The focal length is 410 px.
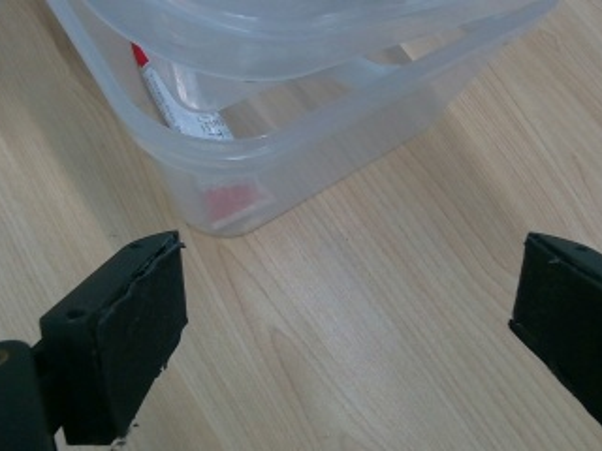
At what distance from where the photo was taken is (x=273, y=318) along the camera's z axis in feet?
0.663

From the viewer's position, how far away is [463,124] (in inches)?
10.16

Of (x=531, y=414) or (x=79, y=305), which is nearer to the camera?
(x=79, y=305)

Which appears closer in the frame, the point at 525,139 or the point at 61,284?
the point at 61,284

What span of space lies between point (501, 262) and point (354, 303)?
9.3 cm

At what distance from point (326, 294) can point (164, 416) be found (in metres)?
0.092

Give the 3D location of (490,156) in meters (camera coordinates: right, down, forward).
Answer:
(0.119, -0.043, 0.254)

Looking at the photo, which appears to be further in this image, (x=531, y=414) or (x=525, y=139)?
(x=525, y=139)

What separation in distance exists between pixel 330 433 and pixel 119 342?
15.0 centimetres

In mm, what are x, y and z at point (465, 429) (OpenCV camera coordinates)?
(82, 102, 200)

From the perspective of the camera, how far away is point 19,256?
192 mm

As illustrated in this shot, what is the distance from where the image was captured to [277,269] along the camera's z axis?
0.210 meters

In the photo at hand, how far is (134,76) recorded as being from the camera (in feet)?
0.718

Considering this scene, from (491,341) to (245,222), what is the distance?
0.146 meters

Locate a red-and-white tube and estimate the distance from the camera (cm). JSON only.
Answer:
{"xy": [183, 121], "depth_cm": 20.9}

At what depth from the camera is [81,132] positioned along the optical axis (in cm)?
21.5

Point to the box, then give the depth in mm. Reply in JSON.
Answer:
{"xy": [292, 141], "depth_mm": 120}

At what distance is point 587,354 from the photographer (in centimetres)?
7.2

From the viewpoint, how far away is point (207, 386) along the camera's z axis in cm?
18.7
